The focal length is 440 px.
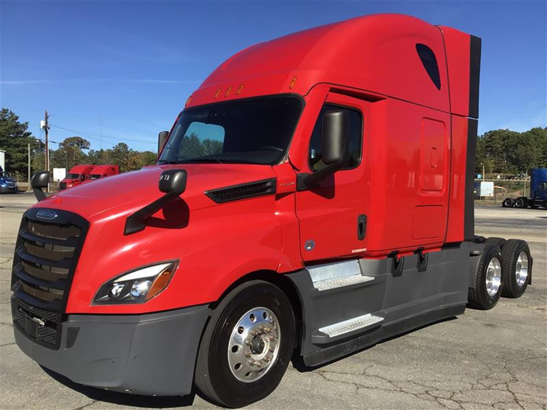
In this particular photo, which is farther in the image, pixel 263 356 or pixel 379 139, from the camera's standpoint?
pixel 379 139

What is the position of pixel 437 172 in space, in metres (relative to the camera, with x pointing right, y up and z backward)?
(1.91, 0.38, -5.11)

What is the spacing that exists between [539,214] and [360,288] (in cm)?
2999

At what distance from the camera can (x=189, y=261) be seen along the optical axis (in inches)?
114

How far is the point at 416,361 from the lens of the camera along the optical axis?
168 inches

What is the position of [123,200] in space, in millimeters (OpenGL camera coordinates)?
(-1031, 33, -3012)

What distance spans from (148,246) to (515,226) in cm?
1958

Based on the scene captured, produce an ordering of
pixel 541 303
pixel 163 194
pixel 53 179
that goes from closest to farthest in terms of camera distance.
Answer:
pixel 163 194 → pixel 541 303 → pixel 53 179

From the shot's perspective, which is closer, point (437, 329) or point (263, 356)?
point (263, 356)

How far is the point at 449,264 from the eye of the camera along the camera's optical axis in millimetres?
5398

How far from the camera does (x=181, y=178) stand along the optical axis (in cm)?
283

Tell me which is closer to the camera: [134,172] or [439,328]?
[134,172]

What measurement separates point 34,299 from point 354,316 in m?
2.67

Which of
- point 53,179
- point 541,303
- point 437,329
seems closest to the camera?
point 437,329

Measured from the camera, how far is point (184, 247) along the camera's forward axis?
9.61 ft

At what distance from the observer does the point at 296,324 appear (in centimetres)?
377

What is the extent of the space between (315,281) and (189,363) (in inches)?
52.0

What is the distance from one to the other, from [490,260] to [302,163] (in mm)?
3912

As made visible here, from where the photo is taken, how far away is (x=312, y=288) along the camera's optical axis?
12.1 feet

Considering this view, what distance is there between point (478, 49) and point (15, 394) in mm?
6335

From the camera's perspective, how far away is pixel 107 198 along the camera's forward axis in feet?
10.0

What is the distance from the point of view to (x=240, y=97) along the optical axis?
4.22 m

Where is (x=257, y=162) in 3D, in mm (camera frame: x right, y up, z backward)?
(-137, 358, -3672)
